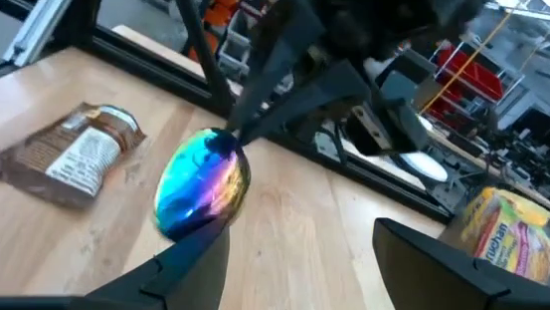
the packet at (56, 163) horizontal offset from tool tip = Left: 0.181 metres.
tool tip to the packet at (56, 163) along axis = 0.146 metres.
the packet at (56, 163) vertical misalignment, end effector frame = Down: 0.025 metres.
